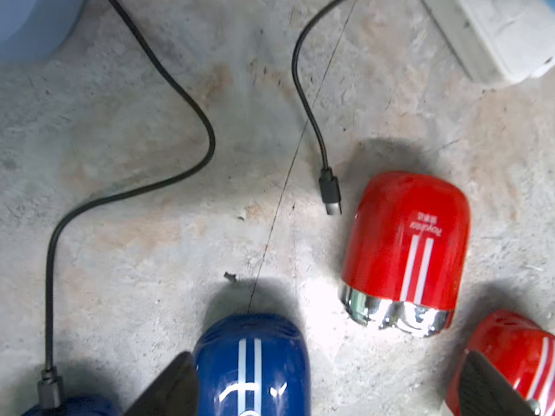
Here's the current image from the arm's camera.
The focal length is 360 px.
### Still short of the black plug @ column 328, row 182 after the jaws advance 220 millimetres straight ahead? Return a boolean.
False

